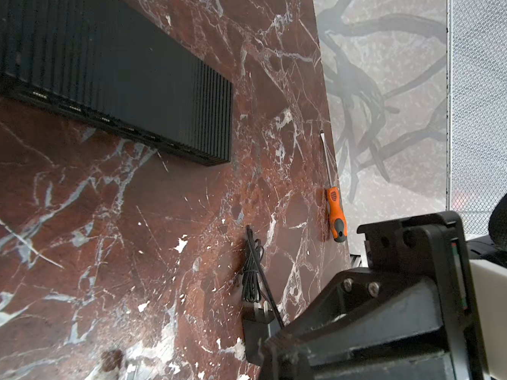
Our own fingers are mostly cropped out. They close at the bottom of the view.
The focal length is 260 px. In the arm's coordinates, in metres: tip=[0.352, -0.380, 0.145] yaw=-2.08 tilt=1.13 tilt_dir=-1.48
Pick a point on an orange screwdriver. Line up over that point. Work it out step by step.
Orange screwdriver: pixel (337, 221)
Going straight down, the gripper lands at: (100, 320)
Gap right in the picture ≈ 0.381 m
Gap up in the picture ≈ 0.082 m
Picture right, in the arm's axes = (cos(yaw), sin(yaw)) = (cos(-2.08), sin(-2.08)) = (-0.487, -0.873)
Picture up, in the arm's axes = (-sin(yaw), cos(yaw)) = (0.873, -0.487)
Move = gap right · picture right + gap up · picture up = 0.381 · (-0.487, -0.873) + 0.082 · (0.873, -0.487) = (-0.114, -0.373) m
Goal = tip + move = (0.352, -0.380) + (-0.114, -0.373) = (0.238, -0.753) m
Length of the move = √((-0.114)² + (-0.373)²) = 0.390 m
Lined up before moving (within 0.02 m)? 0.390 ≥ 0.02, so no
